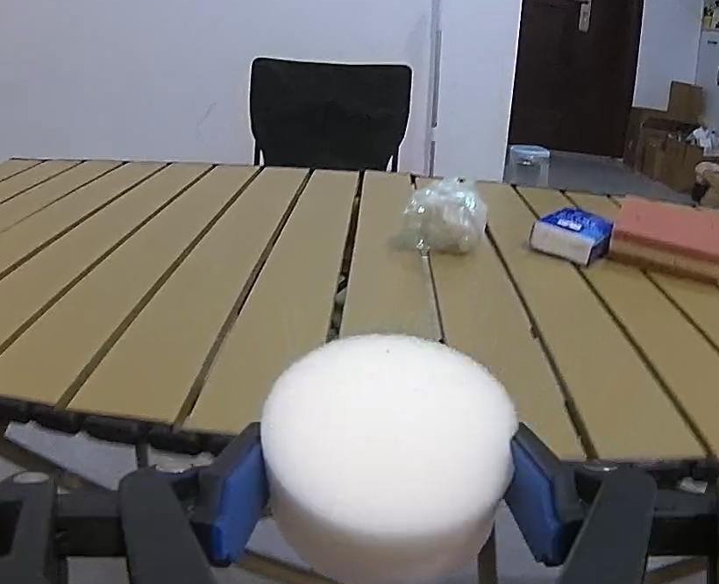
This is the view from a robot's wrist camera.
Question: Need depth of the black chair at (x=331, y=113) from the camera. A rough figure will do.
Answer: 1.4 m

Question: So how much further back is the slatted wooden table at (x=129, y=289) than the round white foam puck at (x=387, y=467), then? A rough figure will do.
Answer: 0.3 m

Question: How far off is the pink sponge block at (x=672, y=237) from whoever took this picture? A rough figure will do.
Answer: 0.5 m

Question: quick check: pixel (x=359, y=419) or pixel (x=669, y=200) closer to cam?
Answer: pixel (x=359, y=419)

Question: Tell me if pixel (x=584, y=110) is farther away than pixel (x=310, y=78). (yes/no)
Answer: yes

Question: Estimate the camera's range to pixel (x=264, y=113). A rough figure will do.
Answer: 1.4 m

